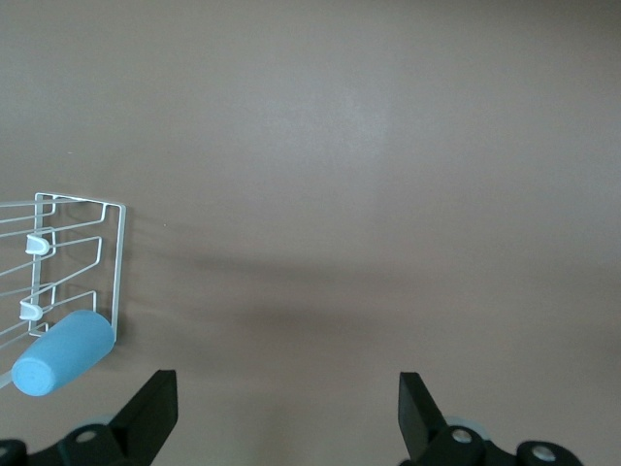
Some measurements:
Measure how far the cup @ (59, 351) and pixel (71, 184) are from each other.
23 centimeters.
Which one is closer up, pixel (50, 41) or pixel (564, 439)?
Pixel (50, 41).
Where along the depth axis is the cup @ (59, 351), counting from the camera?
44 centimeters.
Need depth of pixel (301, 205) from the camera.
52 centimeters.
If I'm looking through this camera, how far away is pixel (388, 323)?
55 centimeters.
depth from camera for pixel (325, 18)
48 centimeters.
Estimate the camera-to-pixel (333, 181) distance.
52 centimeters.
